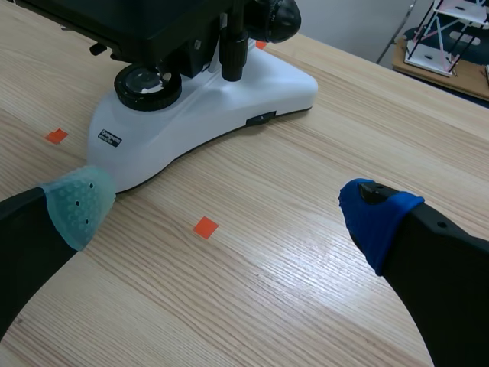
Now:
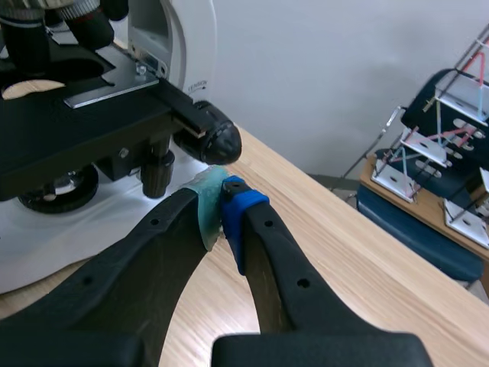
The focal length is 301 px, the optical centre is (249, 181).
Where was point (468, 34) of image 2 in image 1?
out of view
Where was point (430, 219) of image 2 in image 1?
[473, 89]
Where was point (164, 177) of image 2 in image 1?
[242, 56]
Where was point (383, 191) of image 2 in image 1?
[418, 71]
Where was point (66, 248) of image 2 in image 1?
[173, 140]
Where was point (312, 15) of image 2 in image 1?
out of view
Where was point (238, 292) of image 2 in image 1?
[317, 159]
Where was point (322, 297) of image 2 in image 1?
on the gripper
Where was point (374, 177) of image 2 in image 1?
[408, 58]
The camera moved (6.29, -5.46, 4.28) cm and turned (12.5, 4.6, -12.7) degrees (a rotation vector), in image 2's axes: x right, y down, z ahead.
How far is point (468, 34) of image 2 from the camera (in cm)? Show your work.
Same point in image 1: out of view, so can't triangulate
Estimated depth ~ 115.3 cm
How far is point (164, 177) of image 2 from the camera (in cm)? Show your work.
Same point in image 1: (242, 56)
Lens distortion: small
Without the rotation = (242, 56) rotated by (-12.5, -4.6, 12.7) degrees = (238, 126)
Disparity in x = 238 - 164 = 74 px
Pixels from centre = 238 - 249 = -11 px
Depth = (focal length * move right - pixels from centre * move ahead) / disparity = (301 * 6.29 - (-11) * 4.28) / 74 = (1893.29 - (-47.08)) / 74 = 1940.37 / 74 = 26.2 cm
